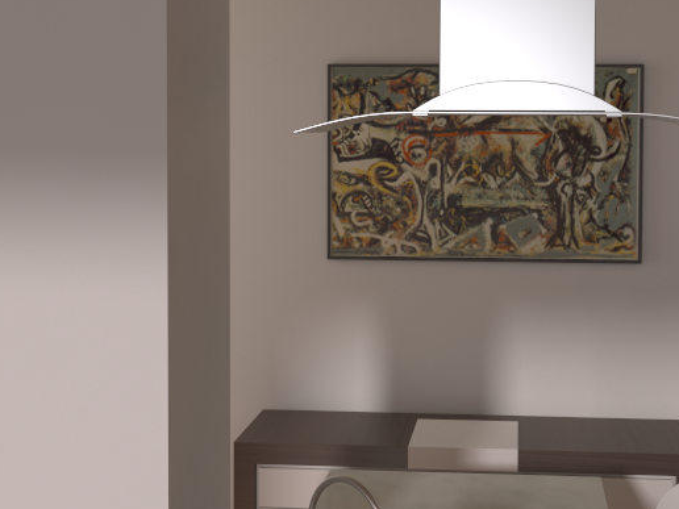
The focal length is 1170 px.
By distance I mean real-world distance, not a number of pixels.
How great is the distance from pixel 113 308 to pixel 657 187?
3175 millimetres

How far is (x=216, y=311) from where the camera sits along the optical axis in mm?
2191

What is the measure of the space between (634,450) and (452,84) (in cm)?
272

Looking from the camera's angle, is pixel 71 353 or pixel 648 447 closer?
pixel 71 353

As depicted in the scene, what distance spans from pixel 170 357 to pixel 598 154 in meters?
3.05

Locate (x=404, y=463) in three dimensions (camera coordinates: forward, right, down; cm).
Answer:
(433, 24, 76)

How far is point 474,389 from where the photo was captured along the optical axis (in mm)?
4808

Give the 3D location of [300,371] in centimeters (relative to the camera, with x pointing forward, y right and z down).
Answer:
(491, -16, 48)

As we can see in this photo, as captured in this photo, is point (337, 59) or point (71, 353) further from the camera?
point (337, 59)

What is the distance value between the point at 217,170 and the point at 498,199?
2.67m

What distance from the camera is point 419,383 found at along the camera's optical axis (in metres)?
4.84

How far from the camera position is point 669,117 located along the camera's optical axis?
1788mm

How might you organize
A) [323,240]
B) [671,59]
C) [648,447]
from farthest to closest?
[323,240] → [671,59] → [648,447]

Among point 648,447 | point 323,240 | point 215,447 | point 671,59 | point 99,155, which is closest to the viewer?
point 99,155

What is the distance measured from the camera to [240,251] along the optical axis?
4897 millimetres

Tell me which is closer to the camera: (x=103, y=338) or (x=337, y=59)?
(x=103, y=338)

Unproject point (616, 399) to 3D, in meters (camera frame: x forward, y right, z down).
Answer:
(4.72, 1.12, 0.59)

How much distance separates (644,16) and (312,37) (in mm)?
1344

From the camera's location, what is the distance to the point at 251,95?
15.8 feet

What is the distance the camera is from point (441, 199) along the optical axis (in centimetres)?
473

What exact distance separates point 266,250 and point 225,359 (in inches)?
103

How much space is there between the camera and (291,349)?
16.1 feet

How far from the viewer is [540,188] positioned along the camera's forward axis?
466 cm
